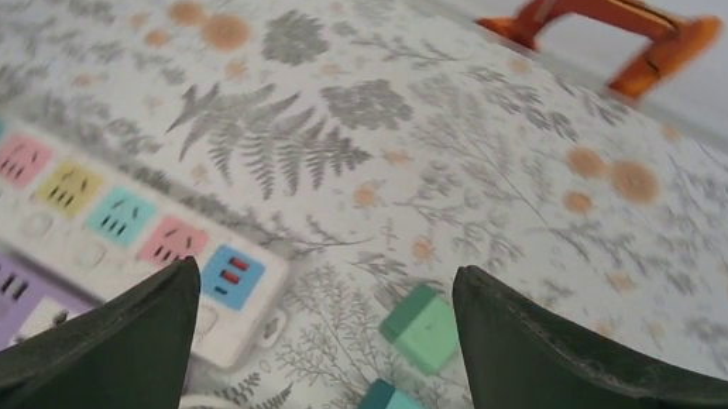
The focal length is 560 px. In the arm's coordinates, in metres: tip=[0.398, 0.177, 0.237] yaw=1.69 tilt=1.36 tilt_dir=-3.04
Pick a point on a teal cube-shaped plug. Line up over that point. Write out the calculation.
Teal cube-shaped plug: pixel (421, 327)
Spot straight below the gripper: (296, 406)
Offset right in the image ≈ 0.075 m
Offset up in the image ≈ 0.044 m
Image right, in the arm's axes = (cos(yaw), sin(yaw)) = (cos(1.69), sin(1.69)) = (-0.119, 0.993)
Image up, in the arm's axes = (-sin(yaw), cos(yaw)) = (-0.993, -0.119)
Move = offset right * image right + offset up * image up = 0.075 * (-0.119, 0.993) + 0.044 * (-0.993, -0.119) = (-0.053, 0.069) m
Target = tip + move = (0.398, 0.177) + (-0.053, 0.069) = (0.345, 0.246) m
Distance to move = sqrt((-0.053)^2 + 0.069^2) = 0.087 m
Already lined up (within 0.02 m)? 0.087 >= 0.02, so no
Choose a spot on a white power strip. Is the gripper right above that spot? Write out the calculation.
White power strip: pixel (79, 217)
Spot straight below the gripper: (296, 406)
Offset right in the image ≈ -0.147 m
Offset up in the image ≈ 0.108 m
Image right, in the arm's axes = (cos(yaw), sin(yaw)) = (cos(1.69), sin(1.69)) = (-0.119, 0.993)
Image up, in the arm's axes = (-sin(yaw), cos(yaw)) = (-0.993, -0.119)
Move = offset right * image right + offset up * image up = -0.147 * (-0.119, 0.993) + 0.108 * (-0.993, -0.119) = (-0.090, -0.159) m
Target = tip + move = (0.398, 0.177) + (-0.090, -0.159) = (0.308, 0.018) m
Distance to move = sqrt((-0.090)^2 + (-0.159)^2) = 0.183 m
Lined up (within 0.02 m)? 0.183 >= 0.02, so no
